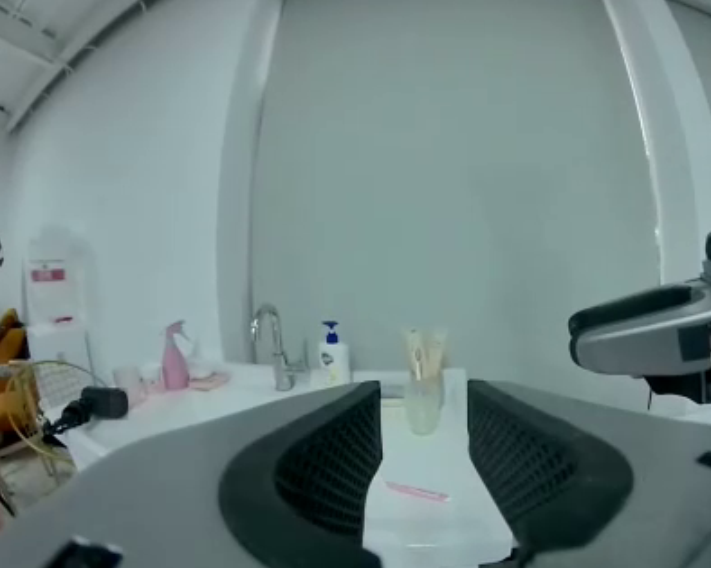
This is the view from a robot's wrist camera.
Operator: Give me the depth of the cup at 423,404.
A. 54.8cm
B. 100.8cm
Robot: A
Operator: Now determine: the toothbrush at 417,491 or the surface at 258,83, which is farther from the camera?
A. the surface at 258,83
B. the toothbrush at 417,491
Robot: A
Operator: From the camera's point of view, is the surface at 338,471 more than 20cm away?
A. No
B. Yes
Robot: A
Operator: What distance is the surface at 365,478 from the camera at?
A. 7.5cm
B. 10.8cm
Robot: B
Operator: Which is closer to where the photo was taken from, the surface at 323,45 or the surface at 544,54?
A. the surface at 544,54
B. the surface at 323,45
Robot: A
Operator: the camera and the surface at 406,44 less than 200cm apart?
A. Yes
B. No
Robot: A
